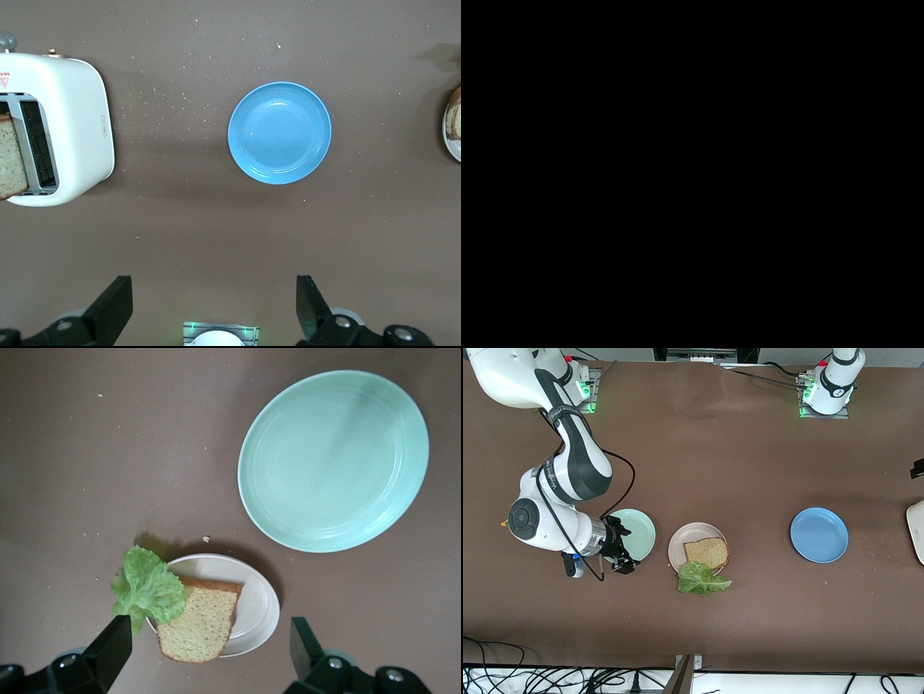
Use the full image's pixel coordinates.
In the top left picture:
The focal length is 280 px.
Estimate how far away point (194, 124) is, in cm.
55.3
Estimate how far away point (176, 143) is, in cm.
56.3
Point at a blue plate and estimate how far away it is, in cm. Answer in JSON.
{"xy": [279, 133], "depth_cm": 55.0}
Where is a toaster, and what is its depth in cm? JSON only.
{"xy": [72, 122], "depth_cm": 40.8}
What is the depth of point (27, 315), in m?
0.699
